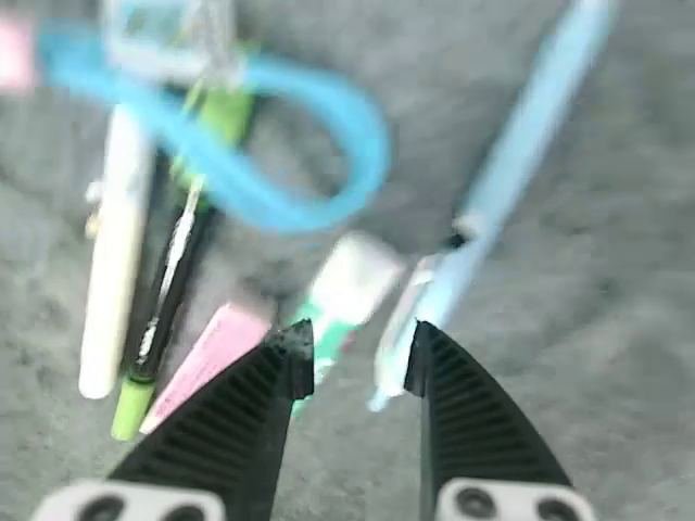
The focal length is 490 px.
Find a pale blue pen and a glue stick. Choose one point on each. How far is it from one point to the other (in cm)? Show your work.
Pale blue pen: pixel (521, 153), depth ≈ 14.5 cm
Glue stick: pixel (341, 288), depth ≈ 14.6 cm
Gap across the image ≈ 6.7 cm
Depth gap = 14.6 - 14.5 = 0.1 cm
Straight-line distance = sqrt(gap across the image^2 + depth gap^2) = sqrt(6.7^2 + 0.1^2) = 6.7 cm
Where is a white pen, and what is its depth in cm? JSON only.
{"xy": [113, 271], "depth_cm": 14.8}
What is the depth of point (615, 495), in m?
0.190
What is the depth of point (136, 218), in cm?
14.4
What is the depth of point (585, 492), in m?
0.189
